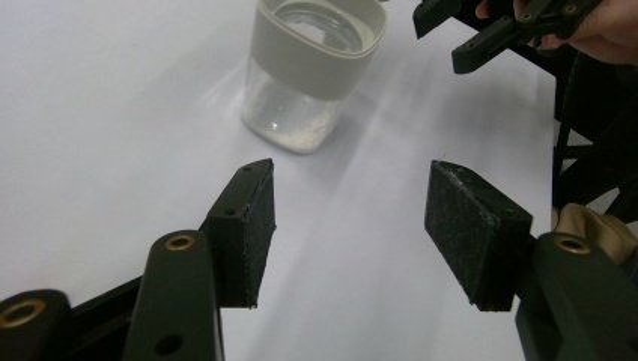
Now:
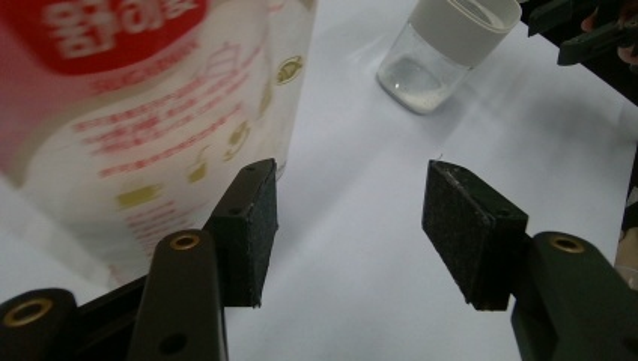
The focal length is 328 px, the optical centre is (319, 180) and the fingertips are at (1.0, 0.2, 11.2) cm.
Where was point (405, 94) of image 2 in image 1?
[280, 134]
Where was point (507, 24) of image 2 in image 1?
[376, 35]
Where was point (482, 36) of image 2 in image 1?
[341, 65]
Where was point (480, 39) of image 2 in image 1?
[340, 69]
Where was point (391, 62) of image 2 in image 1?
[252, 102]
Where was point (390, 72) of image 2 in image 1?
[254, 114]
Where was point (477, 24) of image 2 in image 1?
[330, 55]
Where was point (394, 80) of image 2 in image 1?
[264, 120]
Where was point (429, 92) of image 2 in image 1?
[306, 130]
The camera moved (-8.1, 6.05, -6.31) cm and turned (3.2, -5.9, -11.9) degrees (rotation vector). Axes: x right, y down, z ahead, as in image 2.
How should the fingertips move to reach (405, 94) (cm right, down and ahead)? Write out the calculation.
In image 1: (280, 134)
Lens distortion: small
With the camera's turn undone = (280, 134) rotated by (-3.2, 5.9, 11.9) degrees = (322, 149)
Disparity in x = 322 − 405 = -83 px
Pixels from centre = 322 − 319 = 3 px
Depth = (focal length × move right − pixels from centre × move ahead) / disparity = (328 × (-8.1) − 3 × (-6.31)) / (-83) = (-2656.8 − (-18.93)) / (-83) = -2637.87 / (-83) = 31.8 cm
Right of the camera ≈ 8.4 cm
Down from the camera ≈ -8.5 cm
Offset = (right, down, depth) − fingertips = (8.4, -8.5, 31.8) − (1.0, 0.2, 11.2) = (7.4, -8.7, 20.6) cm
Would the fingertips close on that exact spot? no
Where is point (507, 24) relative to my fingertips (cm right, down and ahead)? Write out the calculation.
In image 1: (376, 35)
Lens distortion: small
With the camera's turn undone = (376, 35) rotated by (-3.2, 5.9, 11.9) degrees = (437, 71)
Disparity in x = 437 − 507 = -70 px
Pixels from centre = 437 − 319 = 118 px
Depth = (focal length × move right − pixels from centre × move ahead) / disparity = (328 × (-8.1) − 118 × (-6.31)) / (-70) = (-2656.8 − (-744.58)) / (-70) = -1912.22 / (-70) = 27.3 cm
Right of the camera ≈ 15.9 cm
Down from the camera ≈ -13.2 cm
Offset = (right, down, depth) − fingertips = (15.9, -13.2, 27.3) − (1.0, 0.2, 11.2) = (14.9, -13.4, 16.1) cm
Would the fingertips close on that exact spot? no
